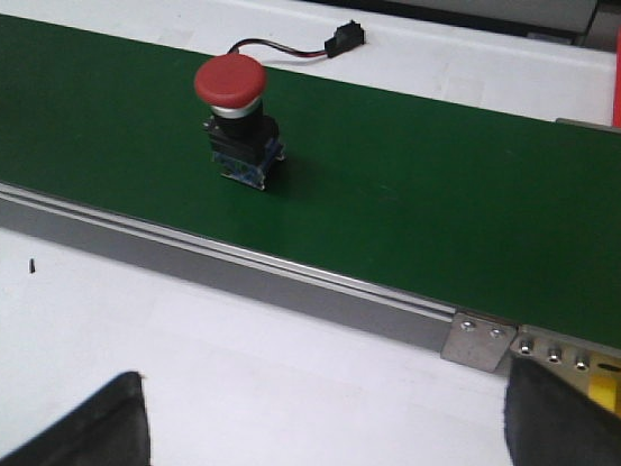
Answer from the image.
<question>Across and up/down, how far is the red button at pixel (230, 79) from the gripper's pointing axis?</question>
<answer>The gripper should go 2.0in left and 2.2in up.</answer>
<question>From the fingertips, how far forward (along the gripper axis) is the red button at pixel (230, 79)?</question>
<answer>Around 7.9in forward.</answer>
